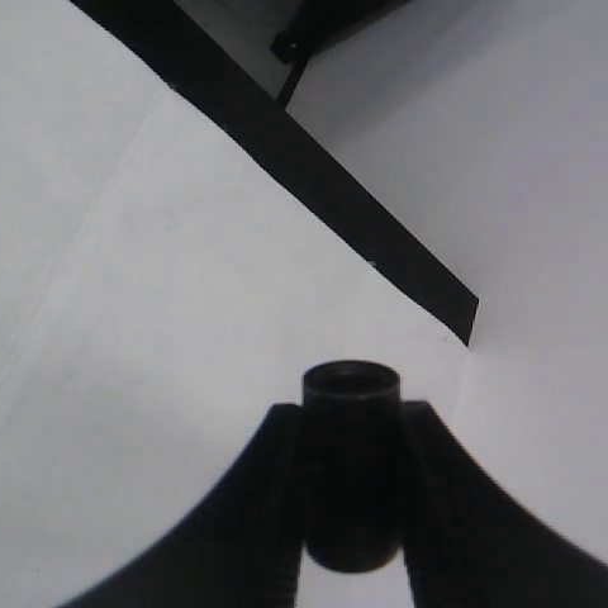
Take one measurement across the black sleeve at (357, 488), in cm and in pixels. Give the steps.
Real size ≈ 3.8 cm
Edges: (355, 361), (359, 573)
Size in the image = √((359 - 355)² + (573 - 361)²) = 212 px
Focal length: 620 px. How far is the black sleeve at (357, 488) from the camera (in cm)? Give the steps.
Depth = focal length · real size / size in the image = 620 · 3.8 / 212 = 11.1 cm
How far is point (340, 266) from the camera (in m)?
0.527
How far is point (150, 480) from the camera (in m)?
0.386
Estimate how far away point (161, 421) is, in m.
0.397
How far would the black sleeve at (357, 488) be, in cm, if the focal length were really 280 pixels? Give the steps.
Depth = focal length · real size / size in the image = 280 · 3.8 / 212 = 5.0 cm
